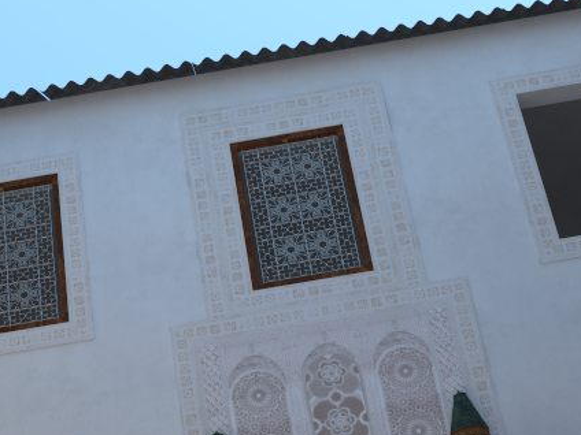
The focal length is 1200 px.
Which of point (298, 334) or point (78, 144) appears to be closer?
point (298, 334)

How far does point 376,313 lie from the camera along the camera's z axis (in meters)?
6.20

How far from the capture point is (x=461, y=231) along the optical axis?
21.2ft

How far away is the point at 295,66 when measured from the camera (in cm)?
714

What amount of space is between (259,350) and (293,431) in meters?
0.49

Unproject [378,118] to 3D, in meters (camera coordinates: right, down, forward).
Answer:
(0.50, -0.55, 6.88)

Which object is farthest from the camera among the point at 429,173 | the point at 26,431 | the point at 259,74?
the point at 259,74

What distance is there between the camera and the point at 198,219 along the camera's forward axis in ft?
21.6

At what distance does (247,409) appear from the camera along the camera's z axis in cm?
596

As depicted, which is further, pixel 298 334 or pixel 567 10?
pixel 567 10

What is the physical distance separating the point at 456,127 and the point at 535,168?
503 millimetres

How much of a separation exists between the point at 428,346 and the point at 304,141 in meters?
1.47

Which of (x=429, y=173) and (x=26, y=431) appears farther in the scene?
(x=429, y=173)

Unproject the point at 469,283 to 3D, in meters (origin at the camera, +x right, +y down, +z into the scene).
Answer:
(0.93, 0.35, 6.27)

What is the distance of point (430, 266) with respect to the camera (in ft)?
20.8

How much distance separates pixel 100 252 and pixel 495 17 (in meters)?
2.70

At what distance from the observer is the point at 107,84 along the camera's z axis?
7155 millimetres

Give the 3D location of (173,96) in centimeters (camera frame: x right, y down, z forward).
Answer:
(-68, -70, 709)

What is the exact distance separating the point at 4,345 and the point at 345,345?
179 centimetres

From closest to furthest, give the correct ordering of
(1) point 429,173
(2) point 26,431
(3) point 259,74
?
(2) point 26,431
(1) point 429,173
(3) point 259,74

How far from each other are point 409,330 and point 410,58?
1.78 meters

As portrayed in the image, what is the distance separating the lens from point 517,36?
714 centimetres

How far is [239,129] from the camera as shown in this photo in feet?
22.7
